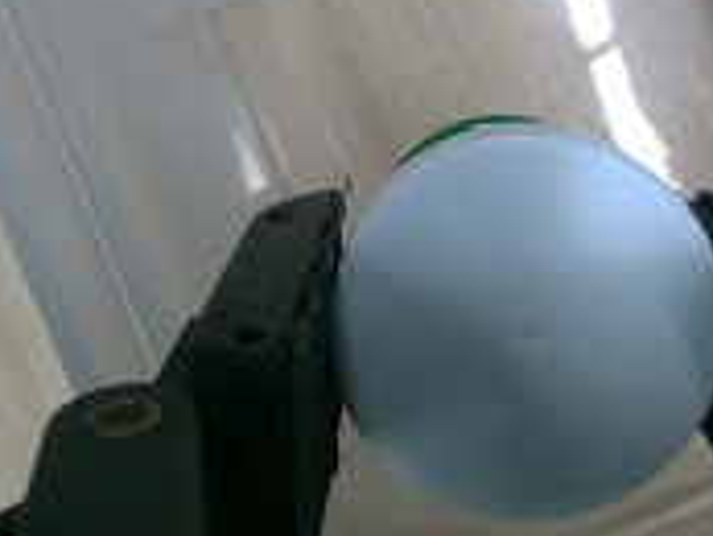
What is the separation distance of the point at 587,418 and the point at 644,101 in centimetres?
11.1

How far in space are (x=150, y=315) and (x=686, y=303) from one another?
0.437ft

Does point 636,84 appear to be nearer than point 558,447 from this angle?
No

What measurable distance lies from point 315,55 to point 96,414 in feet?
0.408

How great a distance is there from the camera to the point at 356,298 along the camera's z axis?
0.087 metres

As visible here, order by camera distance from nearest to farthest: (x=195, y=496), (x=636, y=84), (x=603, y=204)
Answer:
(x=195, y=496) < (x=603, y=204) < (x=636, y=84)

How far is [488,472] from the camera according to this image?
0.087 metres

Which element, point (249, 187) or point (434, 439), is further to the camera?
point (249, 187)

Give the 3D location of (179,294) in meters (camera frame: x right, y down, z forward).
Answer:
(-0.037, 0.005, 0.193)

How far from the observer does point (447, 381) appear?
0.281 ft

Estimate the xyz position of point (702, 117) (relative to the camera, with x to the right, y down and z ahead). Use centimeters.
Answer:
(7.1, -3.1, 17.6)

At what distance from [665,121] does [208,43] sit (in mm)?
96

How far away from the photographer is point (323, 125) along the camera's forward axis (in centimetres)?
18.5

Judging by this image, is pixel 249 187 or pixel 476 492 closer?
pixel 476 492

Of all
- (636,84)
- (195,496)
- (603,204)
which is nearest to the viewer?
(195,496)

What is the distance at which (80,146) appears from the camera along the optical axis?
0.192m

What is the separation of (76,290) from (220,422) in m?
0.129

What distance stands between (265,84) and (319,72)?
0.011m

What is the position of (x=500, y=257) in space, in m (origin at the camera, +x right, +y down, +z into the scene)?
(0.014, -0.001, 0.084)

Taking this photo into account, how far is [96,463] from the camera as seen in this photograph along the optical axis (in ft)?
0.219

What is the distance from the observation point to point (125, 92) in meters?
0.189

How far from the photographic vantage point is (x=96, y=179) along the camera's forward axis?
0.631ft

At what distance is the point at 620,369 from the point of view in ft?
0.273
